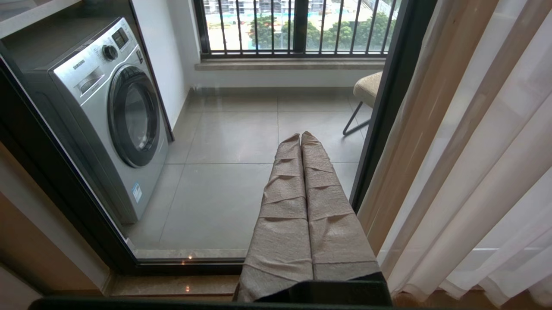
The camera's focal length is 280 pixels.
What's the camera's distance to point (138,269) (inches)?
I'd say 46.3 in.

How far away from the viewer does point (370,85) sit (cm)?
166.3 cm or so.

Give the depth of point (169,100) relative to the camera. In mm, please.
The camera is 1809 mm from point (169,100).

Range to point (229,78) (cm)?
About 218.7 cm.

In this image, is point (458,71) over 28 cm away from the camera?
yes

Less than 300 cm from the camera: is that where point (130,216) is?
yes

